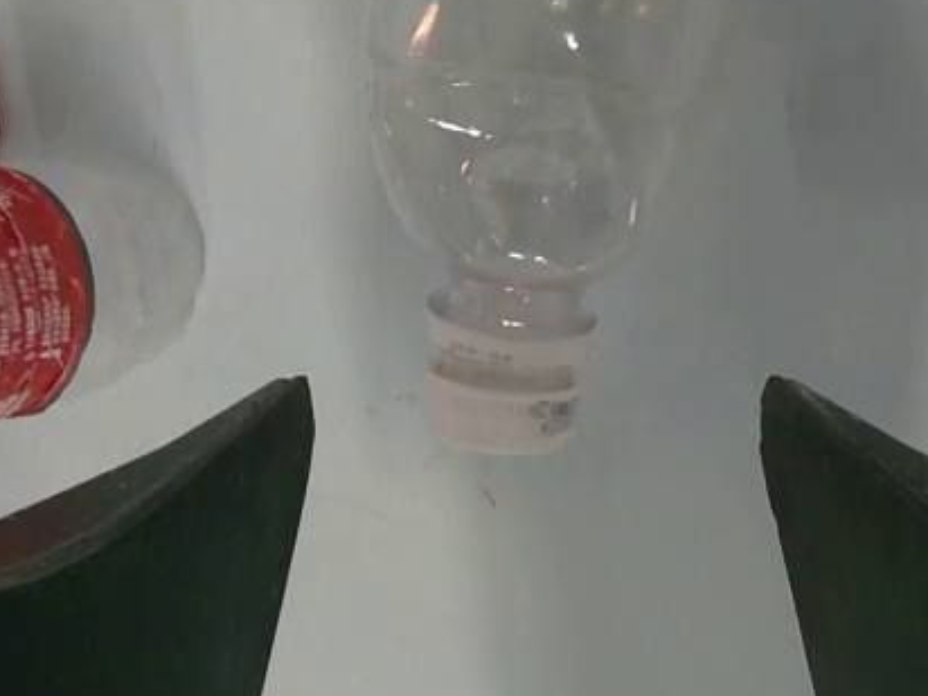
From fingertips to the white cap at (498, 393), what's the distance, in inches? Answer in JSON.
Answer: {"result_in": 0.4}
